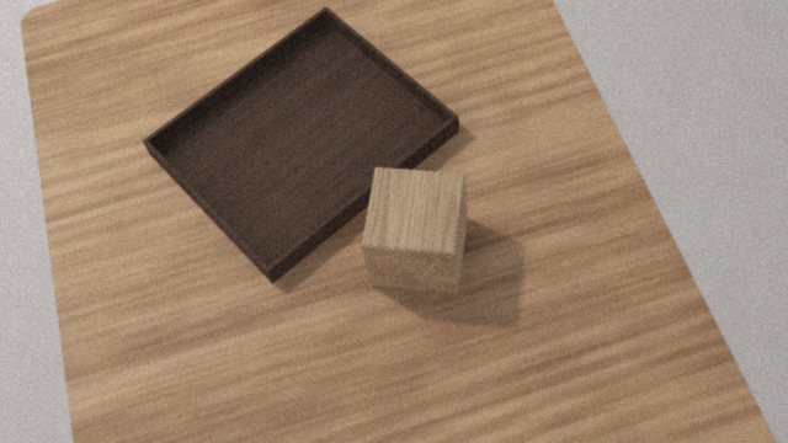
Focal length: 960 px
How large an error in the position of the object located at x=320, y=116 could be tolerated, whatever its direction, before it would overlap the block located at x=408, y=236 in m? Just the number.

0.008

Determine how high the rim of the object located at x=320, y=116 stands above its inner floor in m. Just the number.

0.013

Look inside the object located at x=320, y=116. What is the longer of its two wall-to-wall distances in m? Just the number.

0.134

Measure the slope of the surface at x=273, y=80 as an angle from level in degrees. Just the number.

0

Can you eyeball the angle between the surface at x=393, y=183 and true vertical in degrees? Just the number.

90

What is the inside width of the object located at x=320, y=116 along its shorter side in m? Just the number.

0.112

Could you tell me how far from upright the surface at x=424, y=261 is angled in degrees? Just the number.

0

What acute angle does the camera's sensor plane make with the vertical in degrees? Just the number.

61

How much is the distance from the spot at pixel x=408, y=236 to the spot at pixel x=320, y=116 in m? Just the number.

0.127

